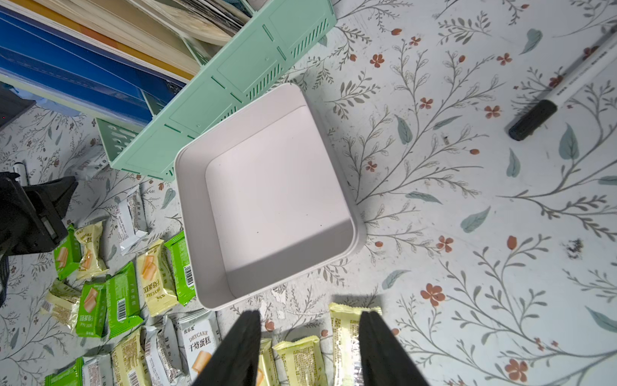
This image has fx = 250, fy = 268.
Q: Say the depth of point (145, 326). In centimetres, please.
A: 36 centimetres.
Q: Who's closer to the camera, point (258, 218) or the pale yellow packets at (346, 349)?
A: The pale yellow packets at (346, 349).
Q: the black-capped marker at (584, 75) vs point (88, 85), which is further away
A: Point (88, 85).
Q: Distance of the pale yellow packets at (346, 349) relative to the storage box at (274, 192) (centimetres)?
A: 18 centimetres.
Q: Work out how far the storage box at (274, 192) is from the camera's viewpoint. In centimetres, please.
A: 32 centimetres.
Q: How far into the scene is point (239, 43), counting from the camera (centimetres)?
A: 28 centimetres.
